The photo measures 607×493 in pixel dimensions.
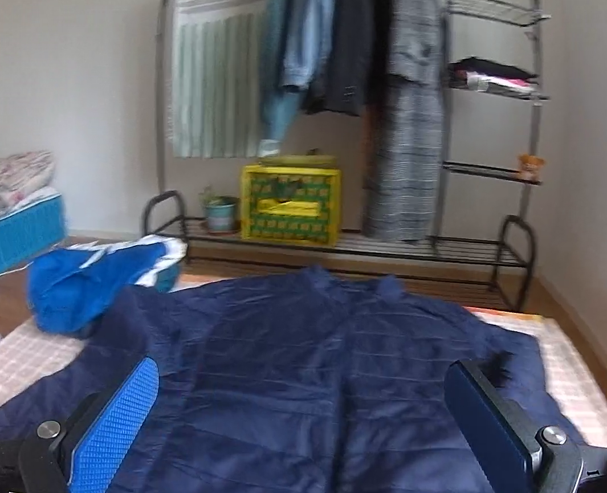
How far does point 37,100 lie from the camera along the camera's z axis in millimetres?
1654

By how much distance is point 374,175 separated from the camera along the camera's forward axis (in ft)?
3.31

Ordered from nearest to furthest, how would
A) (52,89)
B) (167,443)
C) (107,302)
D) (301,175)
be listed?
1. (167,443)
2. (107,302)
3. (301,175)
4. (52,89)

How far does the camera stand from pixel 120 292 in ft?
1.77

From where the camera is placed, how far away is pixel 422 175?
1.03 metres

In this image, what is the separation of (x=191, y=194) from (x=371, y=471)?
5.162 ft

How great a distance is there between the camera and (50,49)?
1.52m

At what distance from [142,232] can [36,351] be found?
2.625 feet

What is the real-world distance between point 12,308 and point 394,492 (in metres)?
1.62

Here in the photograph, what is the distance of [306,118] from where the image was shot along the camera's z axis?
1.34 meters

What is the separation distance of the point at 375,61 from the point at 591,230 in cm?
109.0

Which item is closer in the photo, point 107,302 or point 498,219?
point 107,302

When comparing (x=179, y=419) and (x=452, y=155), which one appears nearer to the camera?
(x=179, y=419)

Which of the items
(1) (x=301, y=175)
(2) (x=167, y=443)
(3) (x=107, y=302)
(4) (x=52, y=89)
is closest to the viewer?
(2) (x=167, y=443)

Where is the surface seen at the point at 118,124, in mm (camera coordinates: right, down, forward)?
(-1014, -675, 1655)

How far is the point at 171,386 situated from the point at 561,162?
175.7 centimetres

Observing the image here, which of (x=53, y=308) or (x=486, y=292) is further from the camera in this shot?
(x=486, y=292)

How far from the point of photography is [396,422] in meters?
0.37

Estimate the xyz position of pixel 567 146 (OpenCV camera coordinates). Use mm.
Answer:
(1233, -466, 1241)

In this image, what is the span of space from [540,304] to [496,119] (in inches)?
32.65

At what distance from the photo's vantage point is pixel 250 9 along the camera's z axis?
3.596 ft

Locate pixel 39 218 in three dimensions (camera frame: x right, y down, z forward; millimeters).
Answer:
(-1632, -178, 1717)

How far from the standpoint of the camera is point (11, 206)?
151.1cm
